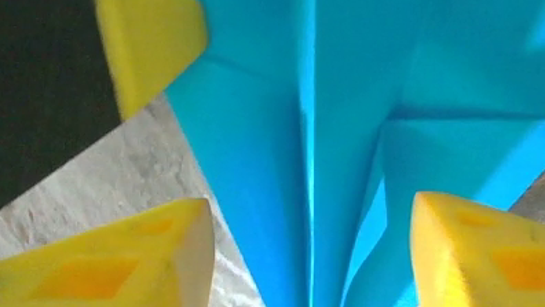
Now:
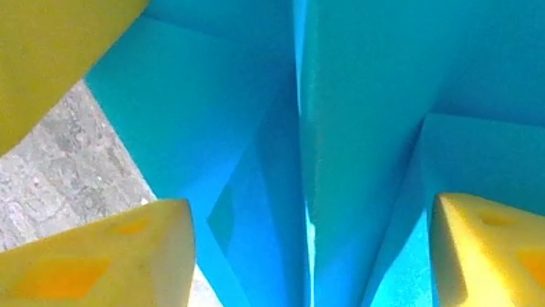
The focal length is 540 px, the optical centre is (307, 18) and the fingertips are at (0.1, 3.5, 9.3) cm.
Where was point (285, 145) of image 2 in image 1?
[293, 143]
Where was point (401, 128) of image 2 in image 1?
[370, 124]
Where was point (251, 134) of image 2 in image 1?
[268, 138]
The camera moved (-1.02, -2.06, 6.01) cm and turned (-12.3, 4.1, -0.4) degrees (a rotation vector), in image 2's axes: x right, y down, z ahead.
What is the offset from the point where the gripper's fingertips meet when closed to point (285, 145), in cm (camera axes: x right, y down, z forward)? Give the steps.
Same point in image 1: (293, 143)
Lens distortion: small
With the camera's turn undone = (293, 143) rotated by (12.3, -4.1, 0.4) degrees = (254, 25)
Parallax in y = 25 - 145 = -120 px
Pixels from centre = 25 - 18 = 7 px
Depth = (focal length * move down - pixels from centre * move ahead) / parallax = (540 * (-2.06) - 7 * 6.01) / (-120) = (-1112.4 - 42.07) / (-120) = -1154.47 / (-120) = 9.6 cm
Right of the camera = (x - centre x) * depth / focal length = (285 - 307) * 9.6 / 540 = -0.4 cm
Down from the camera = (y - centre y) * depth / focal length = (145 - 18) * 9.6 / 540 = 2.3 cm
Offset = (right, down, depth) - fingertips = (-0.4, 2.3, 9.6) - (0.1, 3.5, 9.3) = (-0.5, -1.2, 0.3) cm
If I closed now, would that point be between the fingertips? maybe
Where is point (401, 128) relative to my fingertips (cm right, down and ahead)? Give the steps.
Same point in image 1: (370, 124)
Lens distortion: small
With the camera's turn undone = (370, 124) rotated by (12.3, -4.1, 0.4) degrees = (330, 7)
Parallax in y = 7 - 128 = -121 px
Pixels from centre = 7 - 18 = -11 px
Depth = (focal length * move down - pixels from centre * move ahead) / parallax = (540 * (-2.06) - (-11) * 6.01) / (-121) = (-1112.4 - (-66.11)) / (-121) = -1046.29 / (-121) = 8.6 cm
Right of the camera = (x - centre x) * depth / focal length = (401 - 307) * 8.6 / 540 = 1.5 cm
Down from the camera = (y - centre y) * depth / focal length = (128 - 18) * 8.6 / 540 = 1.8 cm
Offset = (right, down, depth) - fingertips = (1.5, 1.8, 8.6) - (0.1, 3.5, 9.3) = (1.4, -1.7, -0.7) cm
If I closed now, would that point be between the fingertips? no
